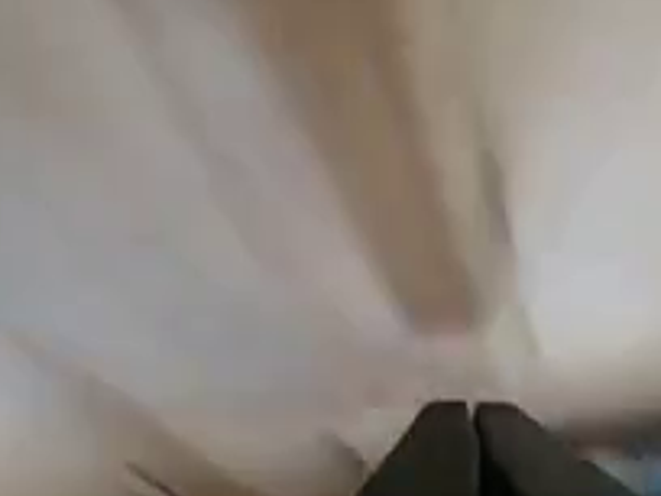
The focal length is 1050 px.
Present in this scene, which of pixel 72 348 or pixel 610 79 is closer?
pixel 610 79

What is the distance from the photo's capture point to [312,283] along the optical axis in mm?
91

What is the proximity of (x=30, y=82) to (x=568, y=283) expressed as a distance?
1.99 inches

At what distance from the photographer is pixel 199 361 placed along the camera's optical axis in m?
0.10

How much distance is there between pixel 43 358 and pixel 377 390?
34 mm

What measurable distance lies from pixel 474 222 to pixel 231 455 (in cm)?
4.9

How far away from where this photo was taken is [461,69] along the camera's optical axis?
0.228ft

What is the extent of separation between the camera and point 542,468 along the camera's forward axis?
8.7 cm

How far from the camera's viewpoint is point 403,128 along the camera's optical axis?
74 millimetres

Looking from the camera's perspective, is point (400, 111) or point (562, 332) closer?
point (400, 111)

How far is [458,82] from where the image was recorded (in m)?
0.07

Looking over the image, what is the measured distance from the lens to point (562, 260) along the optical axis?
91 millimetres

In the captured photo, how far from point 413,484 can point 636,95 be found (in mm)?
34

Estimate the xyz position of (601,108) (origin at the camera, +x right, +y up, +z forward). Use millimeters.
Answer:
(19, 10, 74)

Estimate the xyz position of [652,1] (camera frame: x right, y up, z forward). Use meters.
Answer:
(0.020, 0.016, 0.065)

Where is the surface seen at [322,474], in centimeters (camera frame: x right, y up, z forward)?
(-0.1, -2.8, 12.8)

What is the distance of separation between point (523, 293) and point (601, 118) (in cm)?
2.4

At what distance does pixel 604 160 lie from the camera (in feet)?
0.26

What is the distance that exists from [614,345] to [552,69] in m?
0.04

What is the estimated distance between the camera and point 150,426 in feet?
0.37

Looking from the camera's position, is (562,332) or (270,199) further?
(562,332)
